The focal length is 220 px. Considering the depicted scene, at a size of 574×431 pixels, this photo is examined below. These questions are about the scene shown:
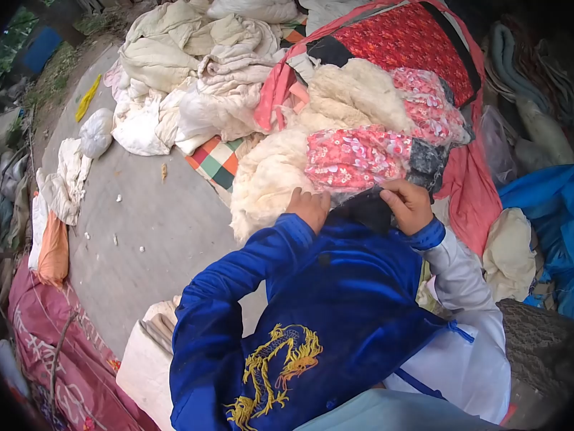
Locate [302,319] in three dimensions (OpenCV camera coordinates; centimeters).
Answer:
(2.2, 15.4, 29.8)

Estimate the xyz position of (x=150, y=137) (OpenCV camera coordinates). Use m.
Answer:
(-0.819, -0.449, 1.066)

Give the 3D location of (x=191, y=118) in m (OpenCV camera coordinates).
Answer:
(-0.474, -0.468, 0.933)

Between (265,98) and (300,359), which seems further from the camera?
(265,98)

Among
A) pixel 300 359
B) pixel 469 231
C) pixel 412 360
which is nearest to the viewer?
pixel 412 360

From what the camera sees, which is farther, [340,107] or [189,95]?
[189,95]

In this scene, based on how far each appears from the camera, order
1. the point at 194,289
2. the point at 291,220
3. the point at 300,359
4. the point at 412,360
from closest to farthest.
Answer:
the point at 412,360 < the point at 300,359 < the point at 194,289 < the point at 291,220

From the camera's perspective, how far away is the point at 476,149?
83.0 centimetres

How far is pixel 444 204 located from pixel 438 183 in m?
0.51

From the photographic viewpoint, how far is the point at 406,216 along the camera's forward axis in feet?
1.09

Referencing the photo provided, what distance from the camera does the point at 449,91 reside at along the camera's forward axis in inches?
19.13

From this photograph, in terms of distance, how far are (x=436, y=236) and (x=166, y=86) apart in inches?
59.14

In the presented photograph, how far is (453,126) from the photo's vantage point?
48.5 centimetres

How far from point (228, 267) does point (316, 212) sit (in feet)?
0.72

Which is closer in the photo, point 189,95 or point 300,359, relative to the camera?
point 300,359

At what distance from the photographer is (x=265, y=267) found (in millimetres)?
440

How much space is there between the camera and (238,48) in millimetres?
851

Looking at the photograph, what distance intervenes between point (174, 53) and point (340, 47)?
102.1cm

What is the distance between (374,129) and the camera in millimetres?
498

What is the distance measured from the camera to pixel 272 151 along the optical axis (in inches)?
23.82

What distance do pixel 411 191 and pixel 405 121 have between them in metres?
0.27

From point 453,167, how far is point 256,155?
105.7 cm

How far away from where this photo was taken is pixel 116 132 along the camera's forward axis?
1.19 m
